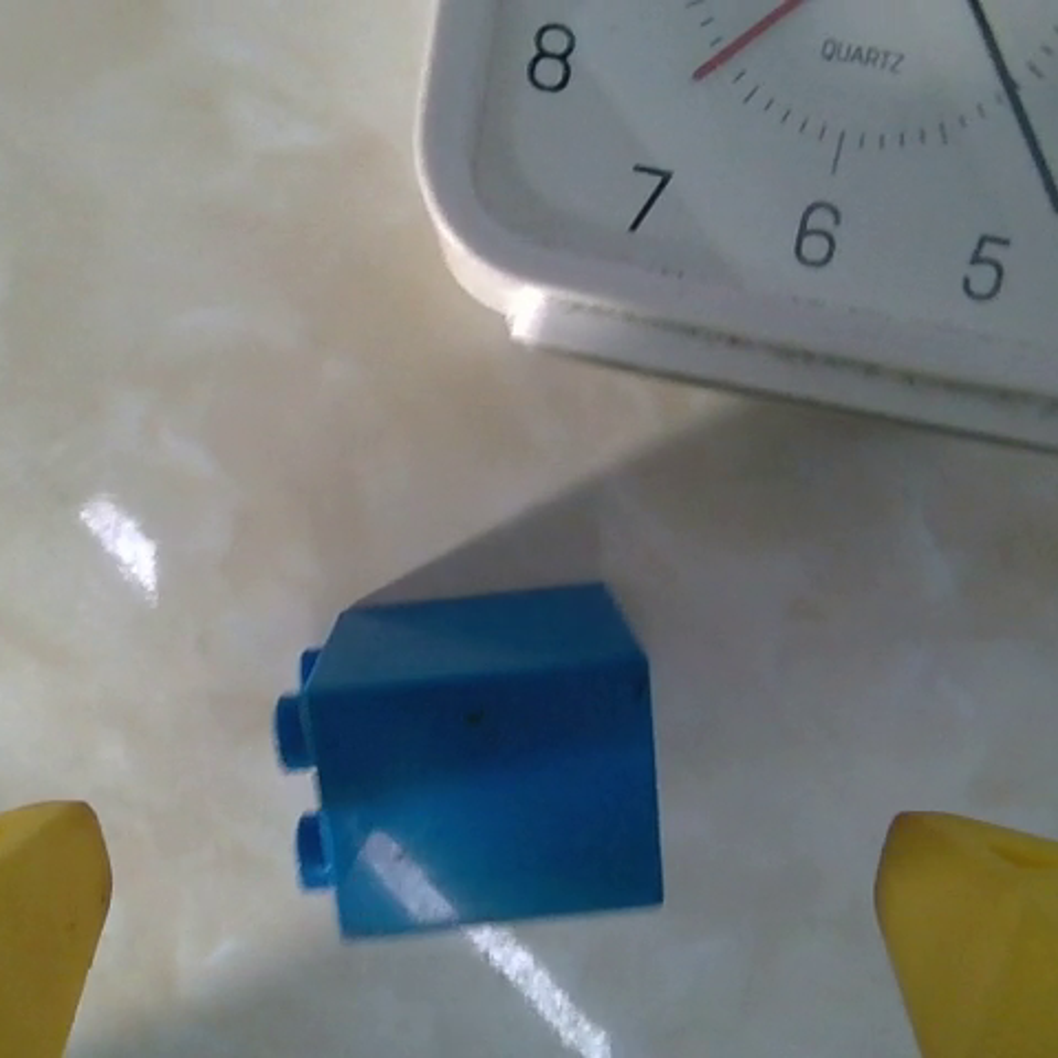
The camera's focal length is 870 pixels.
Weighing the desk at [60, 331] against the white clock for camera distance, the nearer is the white clock.
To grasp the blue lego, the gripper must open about 1.5 inches.
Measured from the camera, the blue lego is 3.8 inches away.
